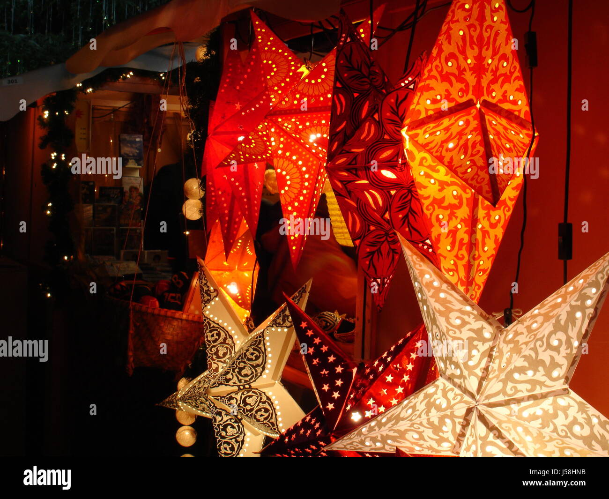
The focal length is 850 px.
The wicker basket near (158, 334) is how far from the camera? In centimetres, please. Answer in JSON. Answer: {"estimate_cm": 239.6}
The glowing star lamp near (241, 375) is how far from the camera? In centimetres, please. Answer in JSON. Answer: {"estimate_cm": 187.7}
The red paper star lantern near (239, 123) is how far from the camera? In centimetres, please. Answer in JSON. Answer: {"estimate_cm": 189.7}
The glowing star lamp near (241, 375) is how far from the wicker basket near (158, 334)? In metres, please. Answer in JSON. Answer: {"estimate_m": 0.588}
